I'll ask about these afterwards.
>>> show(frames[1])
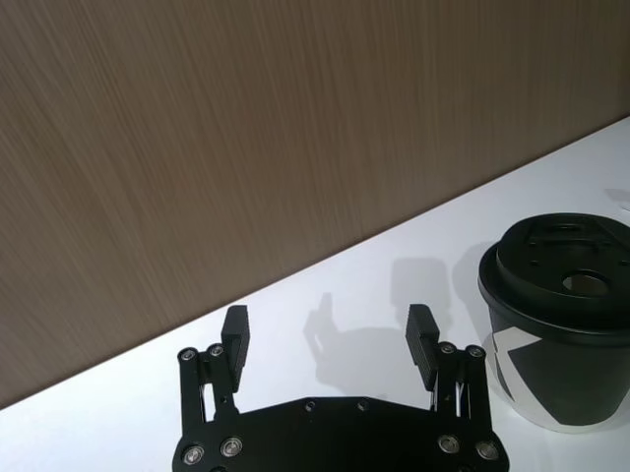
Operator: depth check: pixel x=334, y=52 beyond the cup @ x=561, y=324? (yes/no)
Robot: Yes
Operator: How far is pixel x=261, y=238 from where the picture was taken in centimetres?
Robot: 39.4 centimetres
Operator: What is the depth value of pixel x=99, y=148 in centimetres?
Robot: 29.8 centimetres
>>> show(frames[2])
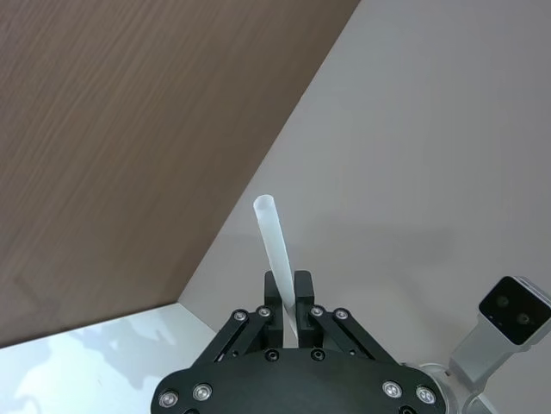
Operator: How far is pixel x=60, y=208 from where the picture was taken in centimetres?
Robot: 37.3 centimetres
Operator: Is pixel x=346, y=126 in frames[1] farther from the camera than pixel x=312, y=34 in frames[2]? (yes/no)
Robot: No
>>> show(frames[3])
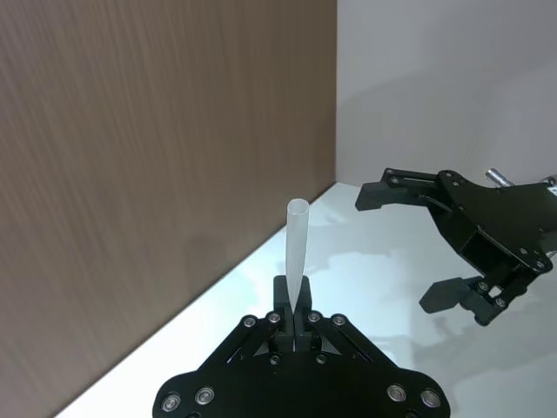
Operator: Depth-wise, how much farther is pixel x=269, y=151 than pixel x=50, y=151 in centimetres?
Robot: 29.4 centimetres
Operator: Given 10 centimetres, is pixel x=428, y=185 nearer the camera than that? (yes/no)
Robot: No
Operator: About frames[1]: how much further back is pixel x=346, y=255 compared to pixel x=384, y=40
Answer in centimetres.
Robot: 6.0 centimetres
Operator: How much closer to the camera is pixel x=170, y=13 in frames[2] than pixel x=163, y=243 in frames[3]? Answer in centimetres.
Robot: 12.0 centimetres
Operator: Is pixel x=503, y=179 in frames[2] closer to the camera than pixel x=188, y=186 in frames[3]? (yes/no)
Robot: No
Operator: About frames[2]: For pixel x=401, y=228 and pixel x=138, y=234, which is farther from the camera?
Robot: Pixel x=401, y=228
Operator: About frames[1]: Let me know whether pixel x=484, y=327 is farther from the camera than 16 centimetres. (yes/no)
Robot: Yes
